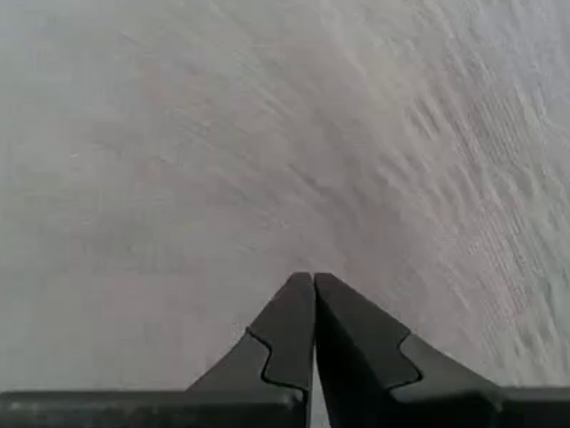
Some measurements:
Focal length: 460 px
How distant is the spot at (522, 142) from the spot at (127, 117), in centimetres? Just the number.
11.4
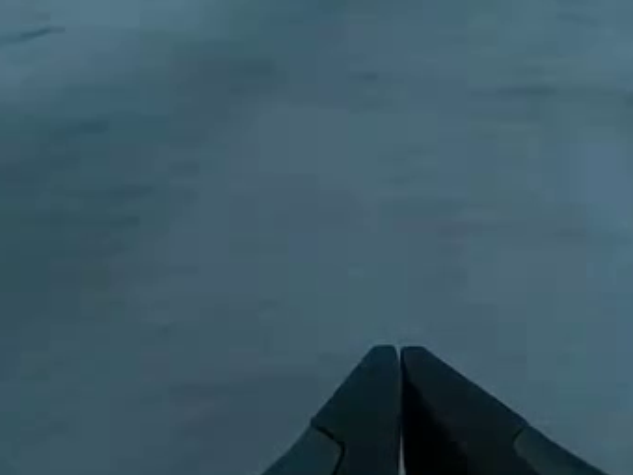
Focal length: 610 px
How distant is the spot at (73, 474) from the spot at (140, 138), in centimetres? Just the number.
7.2
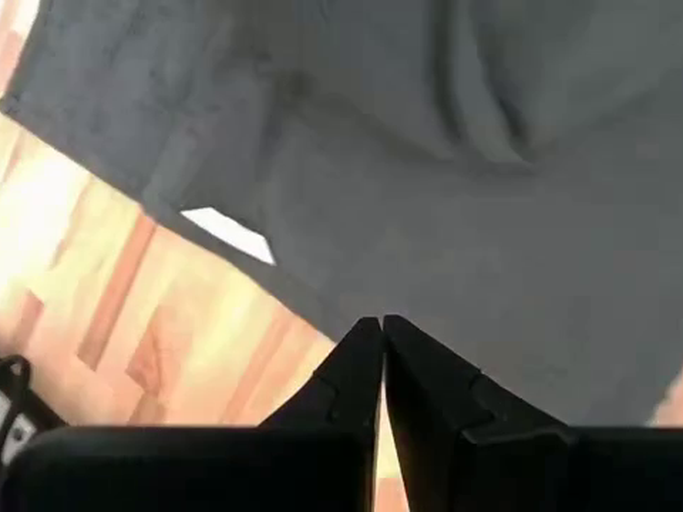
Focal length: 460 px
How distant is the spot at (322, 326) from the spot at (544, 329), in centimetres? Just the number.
12.2
